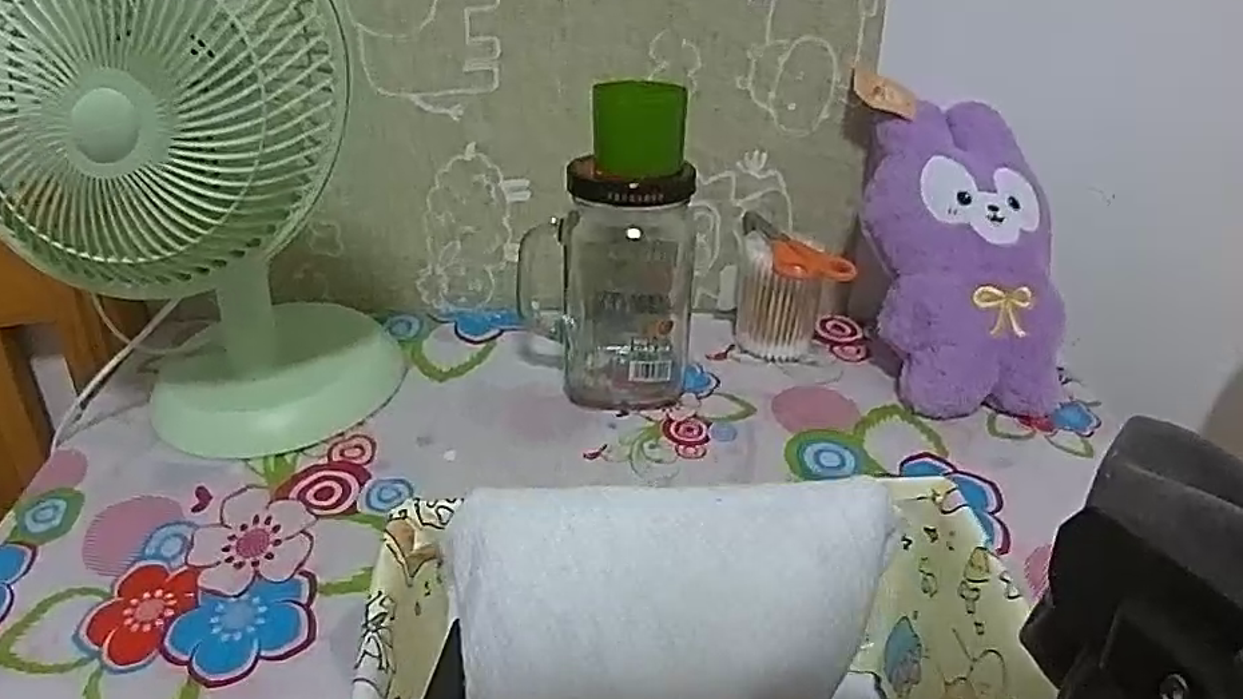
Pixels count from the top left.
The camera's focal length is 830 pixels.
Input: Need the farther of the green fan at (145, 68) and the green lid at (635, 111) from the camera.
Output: green lid
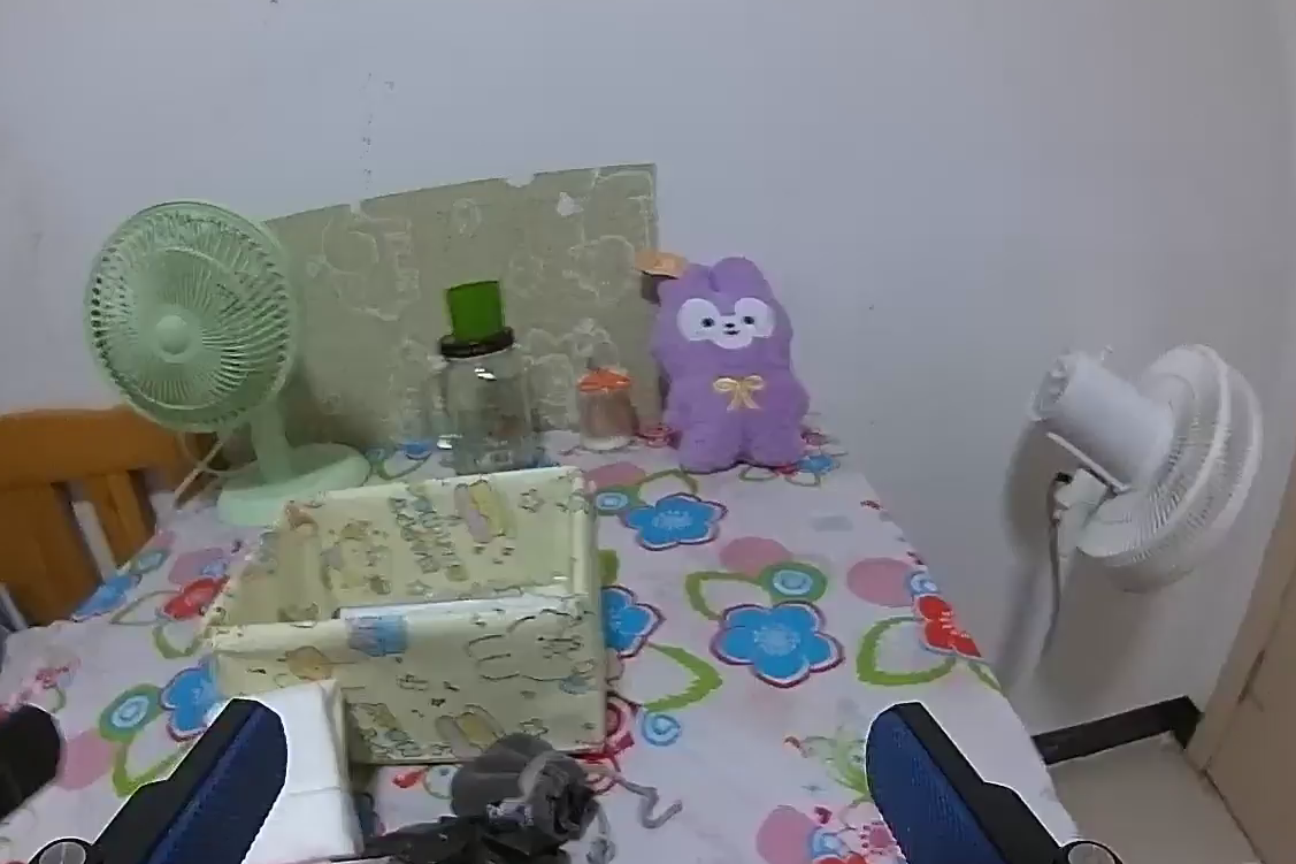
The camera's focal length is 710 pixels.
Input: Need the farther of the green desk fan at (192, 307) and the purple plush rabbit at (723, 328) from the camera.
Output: purple plush rabbit
